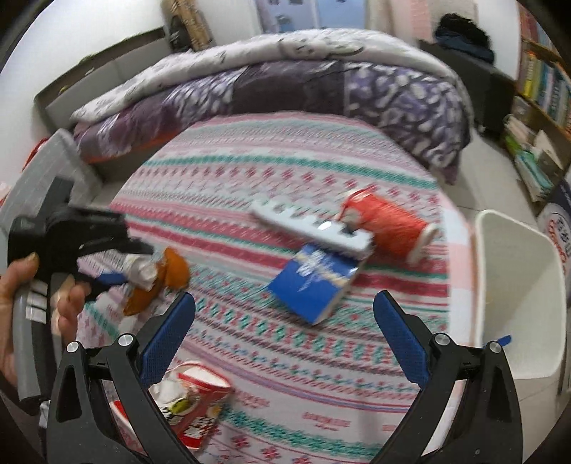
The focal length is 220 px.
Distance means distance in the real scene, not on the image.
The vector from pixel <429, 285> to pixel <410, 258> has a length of 0.045 m.
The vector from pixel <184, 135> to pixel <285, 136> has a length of 0.279 m.
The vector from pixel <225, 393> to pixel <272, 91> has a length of 0.527 m.
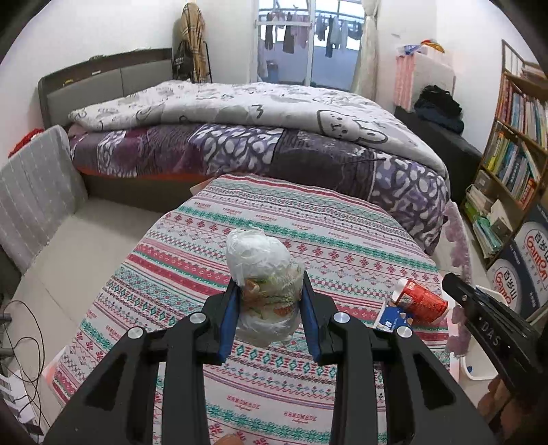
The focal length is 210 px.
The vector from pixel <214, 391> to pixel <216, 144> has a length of 0.577 m.
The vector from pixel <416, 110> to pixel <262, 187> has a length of 1.701 m.
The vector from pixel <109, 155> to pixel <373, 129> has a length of 0.997 m.
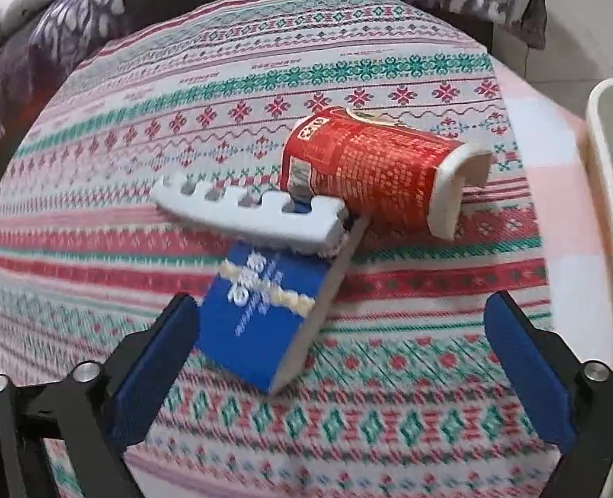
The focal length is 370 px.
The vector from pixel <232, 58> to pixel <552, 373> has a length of 0.316 m.
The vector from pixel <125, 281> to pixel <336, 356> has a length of 0.153 m.
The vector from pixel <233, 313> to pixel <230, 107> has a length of 0.158 m.
